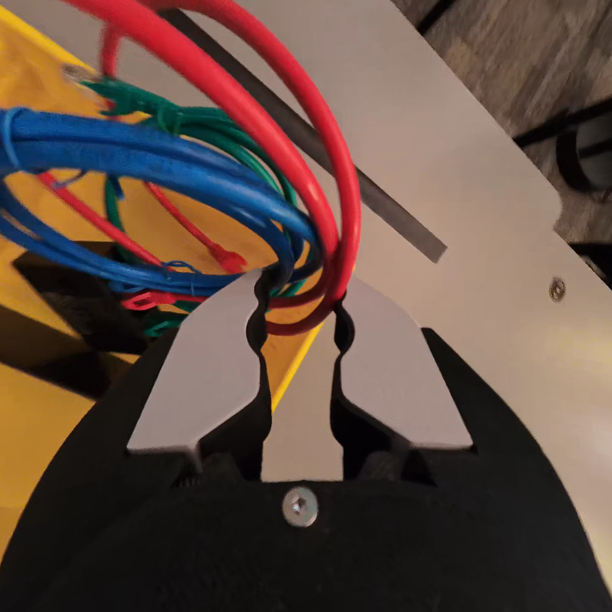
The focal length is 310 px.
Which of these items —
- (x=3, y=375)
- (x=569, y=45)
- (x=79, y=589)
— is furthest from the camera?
(x=569, y=45)

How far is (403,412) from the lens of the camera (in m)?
0.071

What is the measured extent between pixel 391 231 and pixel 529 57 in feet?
5.177

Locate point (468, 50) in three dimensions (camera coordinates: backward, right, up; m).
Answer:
(-1.145, 0.628, 0.990)

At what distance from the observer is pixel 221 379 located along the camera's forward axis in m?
0.079

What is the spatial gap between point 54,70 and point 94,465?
0.660 ft

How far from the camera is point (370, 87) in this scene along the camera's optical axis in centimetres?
29.3

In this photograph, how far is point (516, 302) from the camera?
1.317 feet

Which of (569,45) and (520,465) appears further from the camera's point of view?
(569,45)

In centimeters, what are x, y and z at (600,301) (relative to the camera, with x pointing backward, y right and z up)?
(-47.1, 44.8, 0.8)

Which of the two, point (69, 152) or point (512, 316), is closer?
point (69, 152)

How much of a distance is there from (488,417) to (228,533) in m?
0.058

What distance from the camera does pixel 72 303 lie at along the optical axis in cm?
18.7

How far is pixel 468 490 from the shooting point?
2.27 inches

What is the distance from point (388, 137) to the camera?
305mm

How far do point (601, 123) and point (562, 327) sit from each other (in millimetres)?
1491

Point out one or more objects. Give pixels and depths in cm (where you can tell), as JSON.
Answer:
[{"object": "blue cord", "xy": [136, 162]}, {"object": "dark block", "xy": [96, 311], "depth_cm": 19.2}, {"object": "red cord", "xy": [268, 43]}, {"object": "green cord", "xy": [215, 122]}]

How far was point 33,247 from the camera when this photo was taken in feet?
0.428
